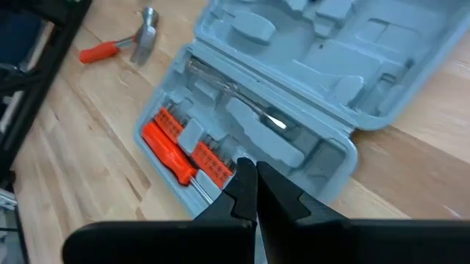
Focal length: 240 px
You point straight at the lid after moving 7.6 cm to the right and 4.9 cm up.
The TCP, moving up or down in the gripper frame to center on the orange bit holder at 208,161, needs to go 4.4 cm down.
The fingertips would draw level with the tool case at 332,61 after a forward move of 9.5 cm.
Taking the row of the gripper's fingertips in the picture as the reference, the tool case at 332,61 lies above it.
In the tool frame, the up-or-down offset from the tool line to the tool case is 4.3 cm up.
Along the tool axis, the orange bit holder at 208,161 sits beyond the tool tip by 9.6 cm.
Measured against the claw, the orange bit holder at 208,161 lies left.
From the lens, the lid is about 17.9 cm away.
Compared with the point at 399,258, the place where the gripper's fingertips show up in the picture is higher.
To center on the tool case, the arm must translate right.
